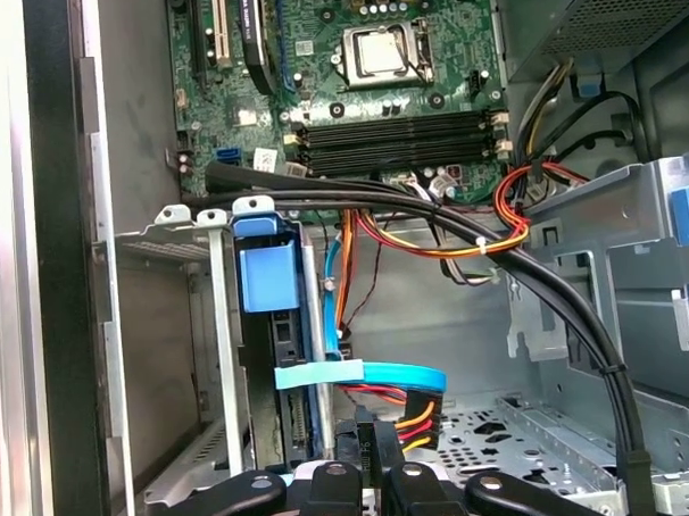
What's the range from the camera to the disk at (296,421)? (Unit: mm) Maybe 189 mm.
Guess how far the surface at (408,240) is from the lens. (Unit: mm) Depth: 348 mm.
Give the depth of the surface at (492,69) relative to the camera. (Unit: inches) 13.4 in or so.
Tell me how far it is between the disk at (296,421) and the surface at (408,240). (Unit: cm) Close to 19.3 cm.
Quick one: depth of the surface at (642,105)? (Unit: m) It's roughly 0.341 m from the lens.
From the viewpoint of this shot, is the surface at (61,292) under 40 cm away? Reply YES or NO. YES
